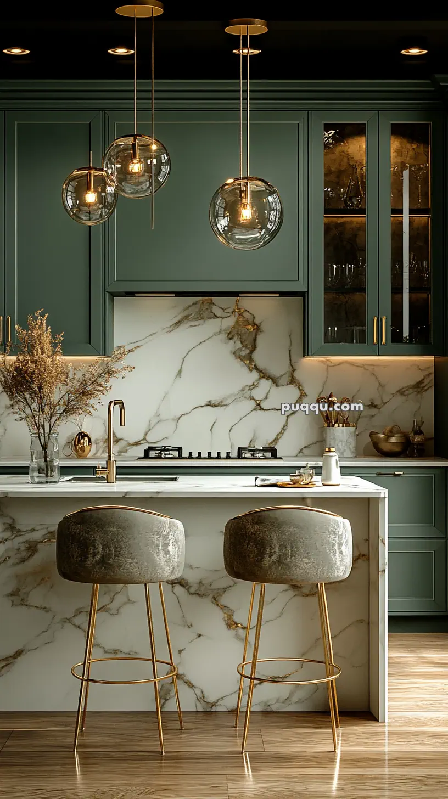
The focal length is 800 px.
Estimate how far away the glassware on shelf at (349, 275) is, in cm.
454.3
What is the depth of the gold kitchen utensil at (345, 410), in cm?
483.6
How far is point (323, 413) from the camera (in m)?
4.805
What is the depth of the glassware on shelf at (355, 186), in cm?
455.1
